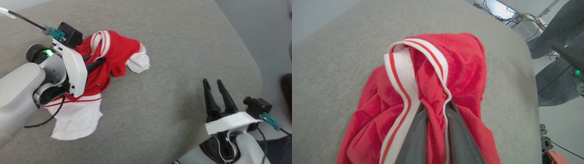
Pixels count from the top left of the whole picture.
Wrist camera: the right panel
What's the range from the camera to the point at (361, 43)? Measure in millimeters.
around 186 millimeters

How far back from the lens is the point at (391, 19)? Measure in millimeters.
around 228 millimeters

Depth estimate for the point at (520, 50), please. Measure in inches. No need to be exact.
around 12 inches

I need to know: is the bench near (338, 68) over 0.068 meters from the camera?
yes

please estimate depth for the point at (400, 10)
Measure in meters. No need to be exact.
around 0.25 meters

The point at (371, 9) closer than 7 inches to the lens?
no

